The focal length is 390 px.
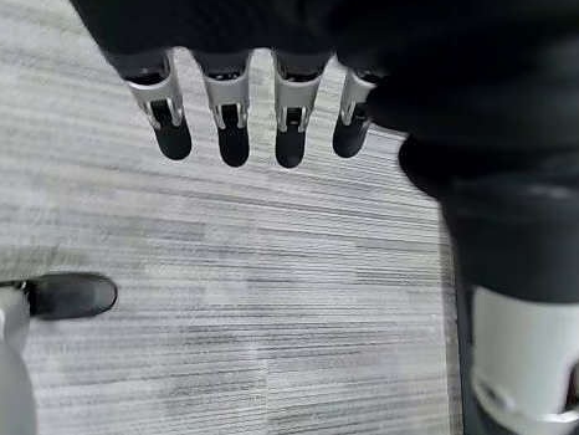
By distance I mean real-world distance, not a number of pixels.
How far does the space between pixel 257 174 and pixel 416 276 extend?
0.402 m

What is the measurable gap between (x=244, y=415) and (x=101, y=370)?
0.766 ft

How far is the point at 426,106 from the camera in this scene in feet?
0.181

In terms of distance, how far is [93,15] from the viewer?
7.5 cm

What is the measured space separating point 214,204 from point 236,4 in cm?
58.9

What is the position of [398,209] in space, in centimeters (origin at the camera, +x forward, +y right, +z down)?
(82.2, 22.9, -1.6)

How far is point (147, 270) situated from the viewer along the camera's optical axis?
58.5 cm

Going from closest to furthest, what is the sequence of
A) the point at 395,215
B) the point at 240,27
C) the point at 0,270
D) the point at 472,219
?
the point at 472,219 → the point at 240,27 → the point at 0,270 → the point at 395,215

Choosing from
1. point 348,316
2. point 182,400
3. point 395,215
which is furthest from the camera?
point 395,215

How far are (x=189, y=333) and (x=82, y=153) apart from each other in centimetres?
31.4

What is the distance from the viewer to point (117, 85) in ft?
2.020

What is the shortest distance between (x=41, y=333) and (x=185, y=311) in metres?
0.193

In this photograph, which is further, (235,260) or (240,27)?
(235,260)

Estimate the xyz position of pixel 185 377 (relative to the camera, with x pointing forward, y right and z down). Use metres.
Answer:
(0.583, -0.161, 0.248)

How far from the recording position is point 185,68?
66.8 cm

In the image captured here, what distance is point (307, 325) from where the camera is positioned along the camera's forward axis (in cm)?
68.8

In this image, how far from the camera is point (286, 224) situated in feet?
2.303

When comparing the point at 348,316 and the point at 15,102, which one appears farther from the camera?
the point at 348,316

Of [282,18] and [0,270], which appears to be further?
[0,270]

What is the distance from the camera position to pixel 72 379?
0.520 meters

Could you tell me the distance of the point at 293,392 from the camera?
0.655 metres

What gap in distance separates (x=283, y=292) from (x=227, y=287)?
104 millimetres

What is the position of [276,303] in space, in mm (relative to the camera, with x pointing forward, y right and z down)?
(668, -23, 152)
